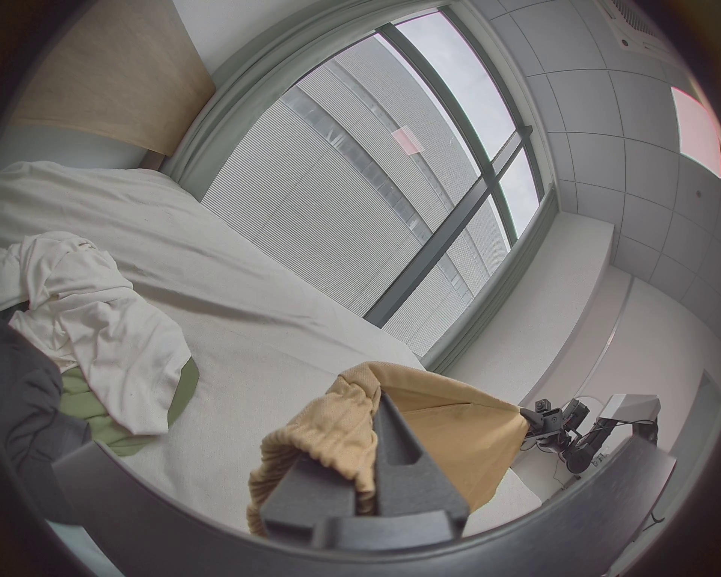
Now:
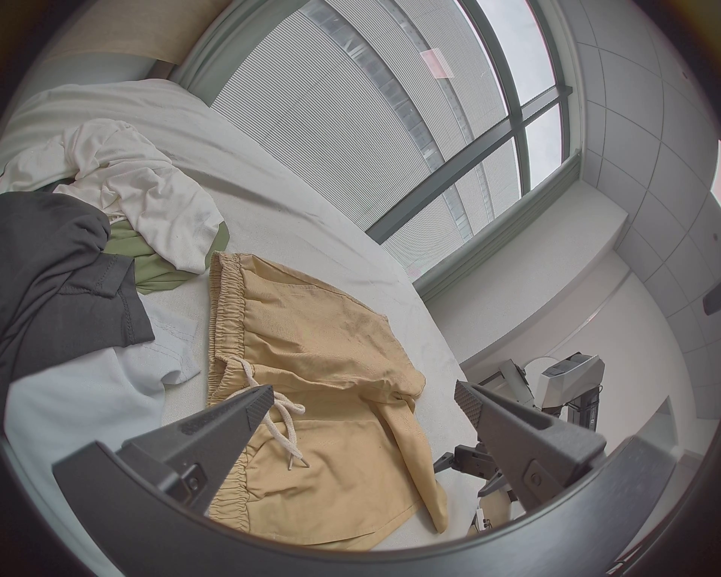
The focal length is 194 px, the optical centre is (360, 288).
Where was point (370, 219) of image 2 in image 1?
[369, 300]
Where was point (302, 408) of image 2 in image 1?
out of view
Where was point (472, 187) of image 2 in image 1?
[462, 252]
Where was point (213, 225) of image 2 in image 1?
[174, 371]
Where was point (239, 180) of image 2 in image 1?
[217, 293]
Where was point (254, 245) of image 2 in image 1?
[229, 380]
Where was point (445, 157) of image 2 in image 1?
[431, 227]
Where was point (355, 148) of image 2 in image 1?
[343, 235]
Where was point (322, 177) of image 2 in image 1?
[314, 268]
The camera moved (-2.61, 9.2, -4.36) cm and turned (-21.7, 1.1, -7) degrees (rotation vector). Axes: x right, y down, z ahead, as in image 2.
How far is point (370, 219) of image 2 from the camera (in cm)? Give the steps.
Same point in image 1: (369, 300)
Lens distortion: small
With the camera's turn undone = (369, 300) rotated by (21.7, -1.1, 7) degrees = (369, 225)
Disparity in y = 225 − 219 = 6 px, too small to triangulate
Depth ≈ 145.0 cm
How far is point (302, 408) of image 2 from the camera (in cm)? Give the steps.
Same point in image 1: out of view, so can't triangulate
Depth ≈ 17.6 cm
